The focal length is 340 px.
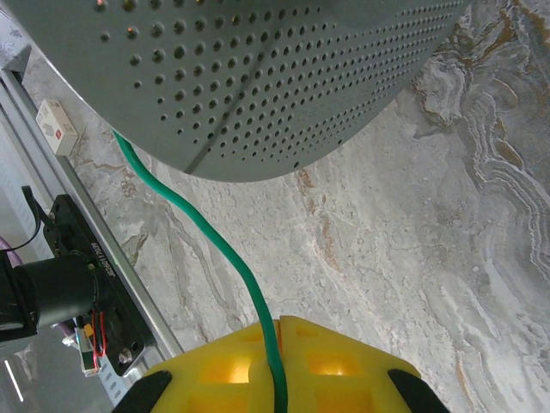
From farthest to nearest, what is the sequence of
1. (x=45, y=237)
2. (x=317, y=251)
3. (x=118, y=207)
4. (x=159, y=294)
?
(x=45, y=237) → (x=118, y=207) → (x=159, y=294) → (x=317, y=251)

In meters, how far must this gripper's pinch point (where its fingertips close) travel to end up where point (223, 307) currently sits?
0.178

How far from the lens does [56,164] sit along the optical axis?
15.21 inches

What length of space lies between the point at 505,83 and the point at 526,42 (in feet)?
0.059

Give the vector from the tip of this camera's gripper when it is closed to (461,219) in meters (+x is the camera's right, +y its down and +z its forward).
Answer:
(0.092, -0.029, 0.075)

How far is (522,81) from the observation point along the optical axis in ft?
0.493

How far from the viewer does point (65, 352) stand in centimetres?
41.0

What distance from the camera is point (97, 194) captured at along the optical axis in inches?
13.49

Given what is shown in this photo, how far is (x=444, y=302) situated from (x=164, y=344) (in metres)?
0.240

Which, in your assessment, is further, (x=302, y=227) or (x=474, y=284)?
(x=302, y=227)

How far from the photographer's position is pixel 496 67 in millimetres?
155

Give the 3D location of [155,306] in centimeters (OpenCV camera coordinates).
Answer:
(-11.1, 9.2, 30.9)

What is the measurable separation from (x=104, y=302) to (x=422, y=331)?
0.294 m

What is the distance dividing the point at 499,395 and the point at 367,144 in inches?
5.70

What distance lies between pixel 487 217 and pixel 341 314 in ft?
0.325

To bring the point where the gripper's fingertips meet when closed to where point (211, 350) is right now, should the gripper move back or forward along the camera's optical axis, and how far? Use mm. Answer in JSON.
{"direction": "back", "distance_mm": 21}

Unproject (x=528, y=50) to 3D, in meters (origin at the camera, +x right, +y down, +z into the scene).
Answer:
(0.113, -0.070, 0.148)

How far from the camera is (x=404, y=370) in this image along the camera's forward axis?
0.206 ft

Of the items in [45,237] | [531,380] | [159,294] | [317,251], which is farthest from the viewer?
[45,237]

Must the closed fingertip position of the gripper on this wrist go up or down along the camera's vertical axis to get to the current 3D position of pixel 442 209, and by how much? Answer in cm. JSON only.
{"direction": "up", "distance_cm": 3.4}

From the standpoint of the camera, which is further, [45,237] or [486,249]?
[45,237]

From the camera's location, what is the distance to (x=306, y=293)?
0.723 feet

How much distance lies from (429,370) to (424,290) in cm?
4.5

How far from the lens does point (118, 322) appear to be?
0.327 meters

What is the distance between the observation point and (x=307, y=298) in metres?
0.220

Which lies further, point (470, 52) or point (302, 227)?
point (302, 227)

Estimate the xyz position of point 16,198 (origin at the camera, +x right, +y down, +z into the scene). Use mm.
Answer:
(-349, -12, 447)
